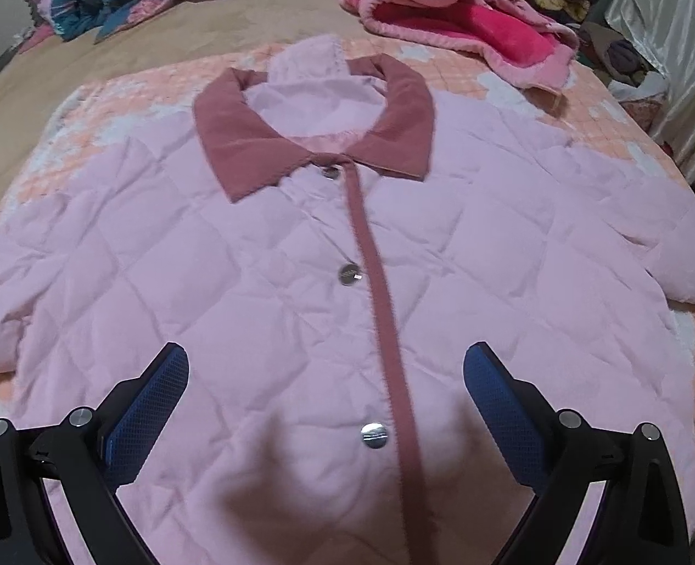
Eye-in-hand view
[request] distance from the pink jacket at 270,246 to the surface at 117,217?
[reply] 13.9 cm.
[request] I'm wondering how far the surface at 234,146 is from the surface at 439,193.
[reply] 17.1 cm.
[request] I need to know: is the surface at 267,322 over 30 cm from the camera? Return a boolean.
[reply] False
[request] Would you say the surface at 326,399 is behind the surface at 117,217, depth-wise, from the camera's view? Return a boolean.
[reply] False
